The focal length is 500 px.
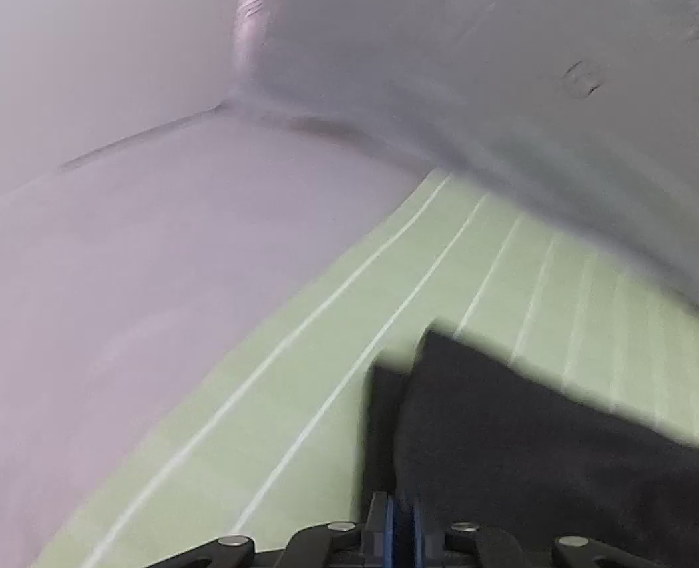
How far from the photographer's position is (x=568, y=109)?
0.430 m

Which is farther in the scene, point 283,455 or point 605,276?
point 605,276

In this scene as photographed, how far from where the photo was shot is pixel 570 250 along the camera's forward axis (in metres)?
0.451

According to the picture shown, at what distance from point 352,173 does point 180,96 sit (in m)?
0.213

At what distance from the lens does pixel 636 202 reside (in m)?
0.434

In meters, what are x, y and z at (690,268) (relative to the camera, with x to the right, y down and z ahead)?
(0.345, -0.030, 0.432)

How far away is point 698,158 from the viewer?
15.04 inches

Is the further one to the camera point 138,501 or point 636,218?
point 636,218

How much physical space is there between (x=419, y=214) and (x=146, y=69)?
30.7cm

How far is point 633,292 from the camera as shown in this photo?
426 millimetres

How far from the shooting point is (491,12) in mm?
424

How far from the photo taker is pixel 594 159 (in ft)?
1.440

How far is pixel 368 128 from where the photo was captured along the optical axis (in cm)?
54.4

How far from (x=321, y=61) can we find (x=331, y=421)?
0.436 meters

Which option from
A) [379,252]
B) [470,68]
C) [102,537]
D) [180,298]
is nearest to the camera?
[102,537]

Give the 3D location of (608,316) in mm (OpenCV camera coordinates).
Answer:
(211, 21, 376)

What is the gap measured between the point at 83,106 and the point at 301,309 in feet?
0.994

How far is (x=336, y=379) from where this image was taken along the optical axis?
258mm

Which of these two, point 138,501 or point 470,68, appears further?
point 470,68

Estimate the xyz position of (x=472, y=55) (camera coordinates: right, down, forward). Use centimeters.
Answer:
(11.4, -23.1, 45.4)

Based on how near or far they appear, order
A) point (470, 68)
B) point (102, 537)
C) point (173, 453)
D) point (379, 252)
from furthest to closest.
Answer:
point (470, 68), point (379, 252), point (173, 453), point (102, 537)

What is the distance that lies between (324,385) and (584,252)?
0.328 m

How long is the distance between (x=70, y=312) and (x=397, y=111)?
387mm
